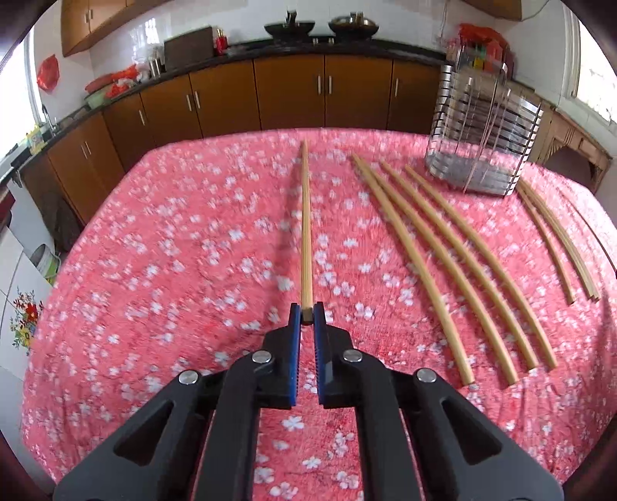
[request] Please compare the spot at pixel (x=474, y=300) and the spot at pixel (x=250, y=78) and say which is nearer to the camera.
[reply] the spot at pixel (x=474, y=300)
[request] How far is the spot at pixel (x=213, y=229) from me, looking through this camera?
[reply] about 7.5 in
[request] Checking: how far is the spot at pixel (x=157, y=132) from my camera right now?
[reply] about 45.3 in
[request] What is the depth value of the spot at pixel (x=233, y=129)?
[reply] about 48.0 in
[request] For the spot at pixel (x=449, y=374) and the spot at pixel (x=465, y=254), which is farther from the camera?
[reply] the spot at pixel (x=465, y=254)
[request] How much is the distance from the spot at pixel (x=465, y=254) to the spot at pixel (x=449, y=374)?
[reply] about 3.8 in
